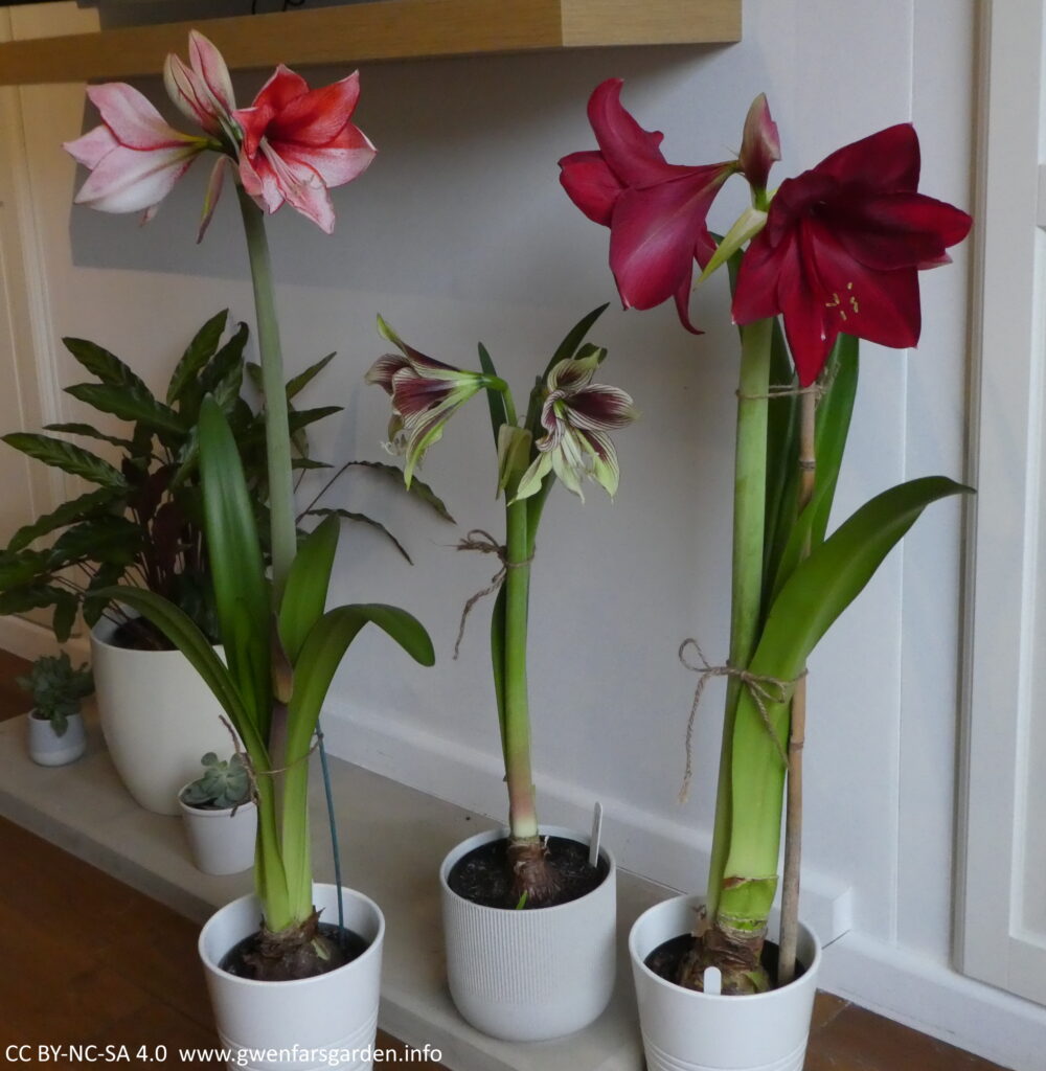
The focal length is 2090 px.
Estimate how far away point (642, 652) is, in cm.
193.3
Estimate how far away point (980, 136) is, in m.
1.591
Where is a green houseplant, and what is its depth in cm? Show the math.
Location: (299, 572)
Endpoints: (194, 32), (314, 1044)
Size in pixels = √((314 - 194)² + (1044 - 32)²) = 1019 px
True size ≈ 79.9 cm
Distance from the camera = focal length · true size / size in pixels = 2090 · 79.9 / 1019 = 163.9 cm
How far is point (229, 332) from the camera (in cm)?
224.6
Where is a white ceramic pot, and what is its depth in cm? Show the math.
Location: (530, 954)
Endpoints: (447, 948), (616, 963)
Size in pixels = √((616 - 447)² + (963 - 948)²) = 170 px
True size ≈ 14.0 cm
Distance from the camera = focal length · true size / size in pixels = 2090 · 14.0 / 170 = 172.1 cm
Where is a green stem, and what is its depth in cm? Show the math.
Location: (742, 564)
Endpoints: (712, 915), (759, 323)
Size in pixels = √((759 - 712)² + (915 - 323)²) = 594 px
True size ≈ 45.0 cm
Distance from the camera = focal length · true size / size in pixels = 2090 · 45.0 / 594 = 158.3 cm
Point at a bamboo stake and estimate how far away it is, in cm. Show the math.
Location: (799, 721)
Endpoints: (786, 982), (812, 391)
Size in pixels = √((812 - 786)² + (982 - 391)²) = 592 px
True size ≈ 46.0 cm
Distance from the camera = focal length · true size / size in pixels = 2090 · 46.0 / 592 = 162.4 cm
